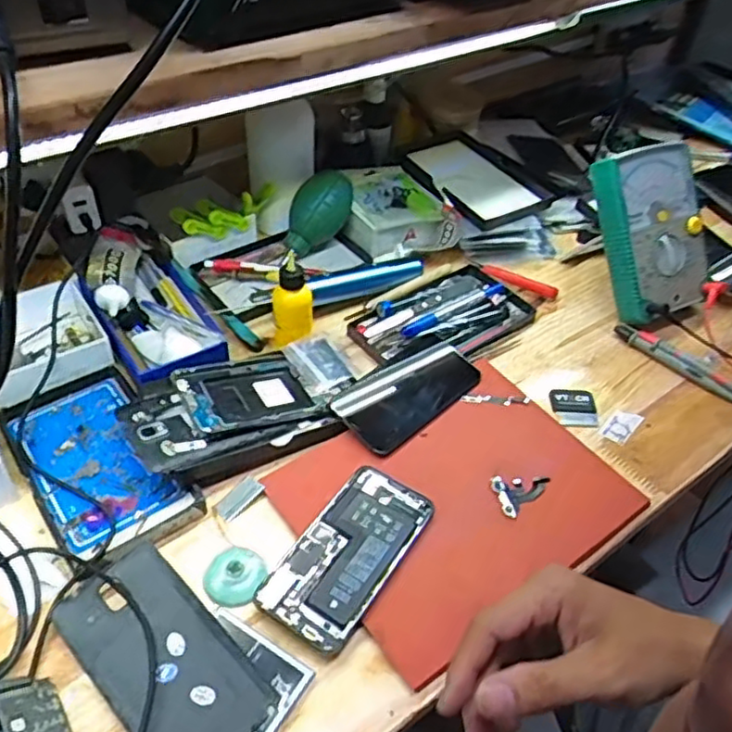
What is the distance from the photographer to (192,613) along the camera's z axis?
445 millimetres

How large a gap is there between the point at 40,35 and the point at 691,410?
58.1cm

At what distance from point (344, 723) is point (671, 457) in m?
0.353

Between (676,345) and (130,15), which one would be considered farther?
(676,345)

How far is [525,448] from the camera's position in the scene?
1.862 ft

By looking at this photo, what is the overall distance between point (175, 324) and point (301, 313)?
121 millimetres

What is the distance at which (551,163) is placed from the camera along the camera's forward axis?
88.6 cm

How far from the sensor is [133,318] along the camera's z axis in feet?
2.114

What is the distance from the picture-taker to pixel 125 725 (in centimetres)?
40.5

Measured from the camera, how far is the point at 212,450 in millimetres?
521

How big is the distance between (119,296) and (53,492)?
0.218 m

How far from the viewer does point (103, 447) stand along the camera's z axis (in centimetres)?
54.9

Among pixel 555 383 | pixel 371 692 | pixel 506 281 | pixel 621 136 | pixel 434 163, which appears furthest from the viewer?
pixel 621 136

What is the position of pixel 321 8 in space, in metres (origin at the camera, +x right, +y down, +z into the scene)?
(-0.028, -0.224, 0.422)

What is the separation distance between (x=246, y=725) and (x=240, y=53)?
0.397 m

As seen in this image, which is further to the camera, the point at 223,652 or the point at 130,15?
the point at 223,652

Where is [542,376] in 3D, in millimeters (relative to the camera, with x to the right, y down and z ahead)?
(167, 10, 638)

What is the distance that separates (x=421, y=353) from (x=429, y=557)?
0.207 meters

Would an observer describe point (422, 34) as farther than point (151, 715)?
Yes

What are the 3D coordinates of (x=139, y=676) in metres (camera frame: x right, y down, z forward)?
(-0.142, 0.194, 0.422)

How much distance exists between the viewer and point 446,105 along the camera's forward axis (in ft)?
3.107

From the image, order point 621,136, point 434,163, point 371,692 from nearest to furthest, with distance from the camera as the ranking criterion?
point 371,692 < point 434,163 < point 621,136

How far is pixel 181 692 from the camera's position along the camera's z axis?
0.418 meters
